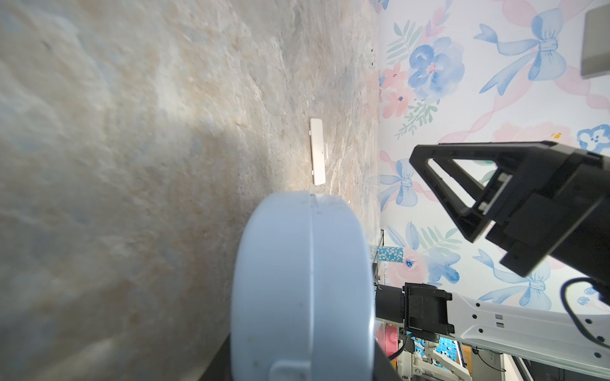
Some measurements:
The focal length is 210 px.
<question>The surface at x=128, y=55 closer than the surface at x=207, y=203? Yes or no?</question>
<answer>yes</answer>
<question>Taking depth into account, what's the distance between the surface at x=355, y=63 and the surface at x=417, y=242? Tell me briefly.</question>
<answer>22.3 inches or so.</answer>
<question>Identify whichever of the surface at x=355, y=63 and the surface at x=375, y=223 lies farther from the camera. Tell me briefly.</question>
<answer>The surface at x=375, y=223 lies farther out.</answer>
<question>Does the gap between the lens and the surface at x=194, y=75 exceed 1 inch? Yes or no?</question>
<answer>yes</answer>
<question>Is it the surface at x=107, y=364 or the surface at x=417, y=242 that's farther from the camera? Tell me briefly.</question>
<answer>The farther one is the surface at x=417, y=242.</answer>
